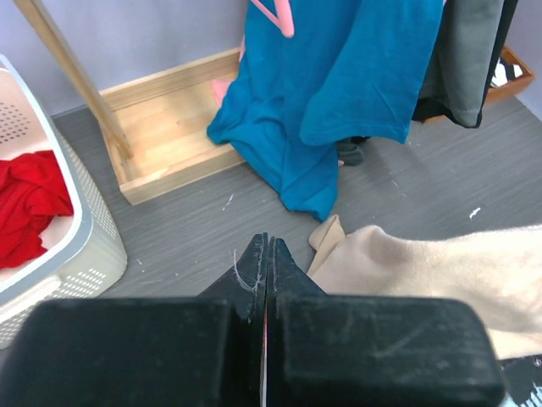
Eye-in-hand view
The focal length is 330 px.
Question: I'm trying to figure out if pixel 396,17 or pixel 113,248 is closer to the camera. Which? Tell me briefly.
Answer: Pixel 396,17.

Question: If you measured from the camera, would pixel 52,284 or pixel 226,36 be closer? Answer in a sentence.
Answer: The closer one is pixel 52,284.

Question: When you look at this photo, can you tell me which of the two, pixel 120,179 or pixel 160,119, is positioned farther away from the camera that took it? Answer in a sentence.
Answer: Pixel 160,119 is further away.

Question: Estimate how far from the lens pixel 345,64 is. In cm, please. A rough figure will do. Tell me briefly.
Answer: 34 cm.

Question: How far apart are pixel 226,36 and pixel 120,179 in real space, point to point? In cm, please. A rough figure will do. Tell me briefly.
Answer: Around 41 cm.

